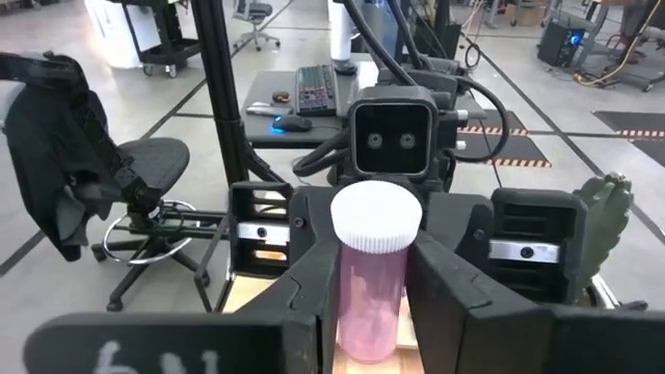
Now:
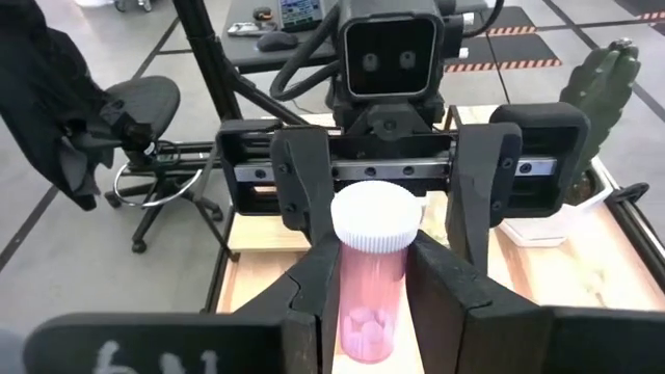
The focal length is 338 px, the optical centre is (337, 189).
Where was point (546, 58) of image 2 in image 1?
[537, 159]
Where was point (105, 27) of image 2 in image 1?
[130, 87]
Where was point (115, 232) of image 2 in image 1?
[94, 286]
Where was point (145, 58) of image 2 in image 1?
[161, 118]
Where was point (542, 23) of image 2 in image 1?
[533, 127]
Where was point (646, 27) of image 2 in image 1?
[626, 142]
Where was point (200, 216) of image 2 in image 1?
[188, 278]
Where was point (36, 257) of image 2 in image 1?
[0, 306]
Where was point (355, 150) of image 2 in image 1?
moved
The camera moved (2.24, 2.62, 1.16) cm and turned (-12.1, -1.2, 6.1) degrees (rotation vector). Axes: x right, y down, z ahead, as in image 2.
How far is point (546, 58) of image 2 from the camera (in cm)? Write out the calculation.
Same point in image 1: (537, 159)
Lens distortion: small
Without the rotation = (537, 159) rotated by (12.1, 1.2, -6.1) degrees = (548, 60)
Disparity in x = 548 - 546 = 2 px, too small to triangulate
Depth ≈ 248.7 cm
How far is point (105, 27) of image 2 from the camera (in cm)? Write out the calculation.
Same point in image 1: (130, 87)
Lens distortion: small
Without the rotation = (130, 87) rotated by (12.1, 1.2, -6.1) degrees = (108, 30)
Disparity in x = 108 - 105 = 3 px, too small to triangulate
Depth ≈ 328.4 cm
